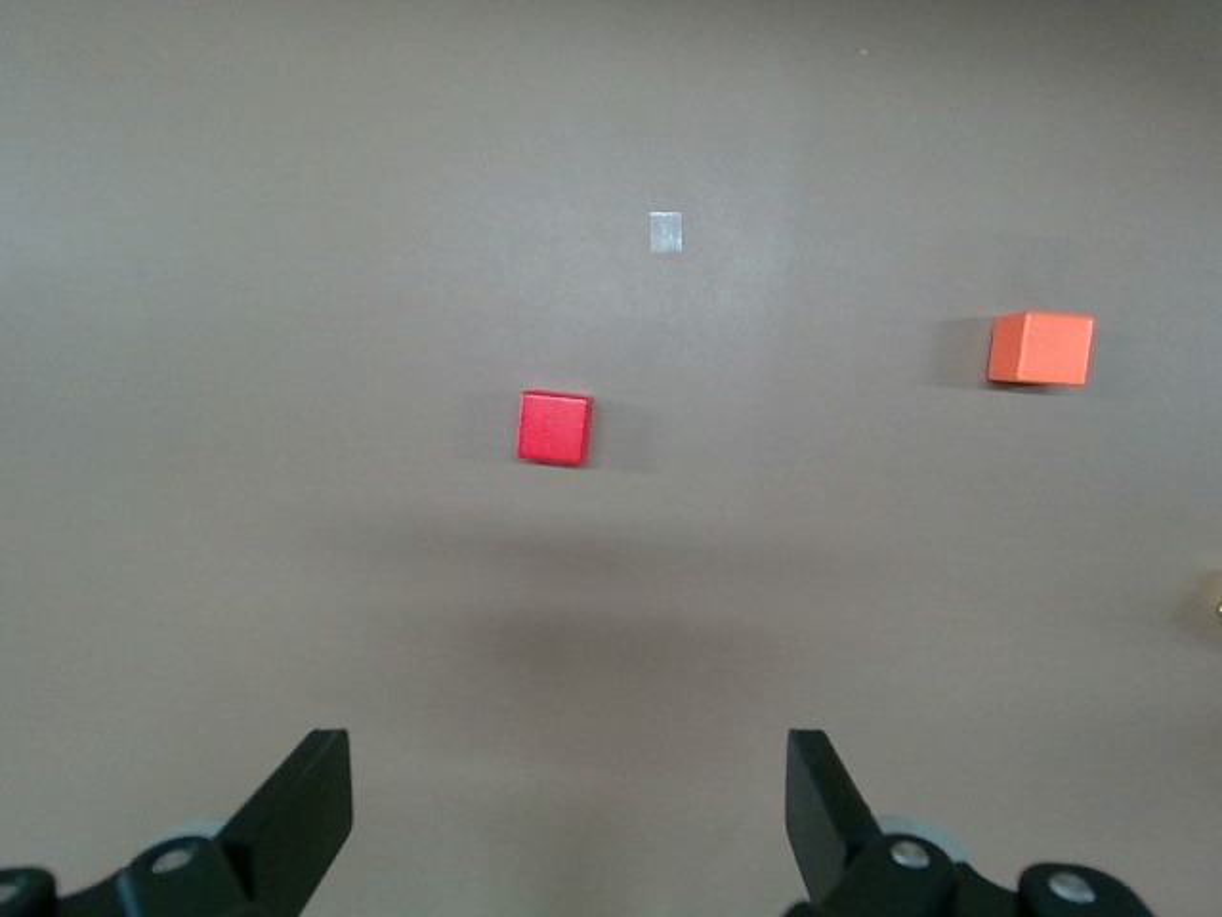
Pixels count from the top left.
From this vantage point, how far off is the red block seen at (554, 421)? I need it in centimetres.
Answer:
approx. 53.8 cm
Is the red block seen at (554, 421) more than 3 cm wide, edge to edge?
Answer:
yes
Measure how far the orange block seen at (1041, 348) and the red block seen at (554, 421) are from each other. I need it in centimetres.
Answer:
approx. 35.4 cm
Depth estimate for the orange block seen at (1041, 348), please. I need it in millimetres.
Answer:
approx. 527 mm
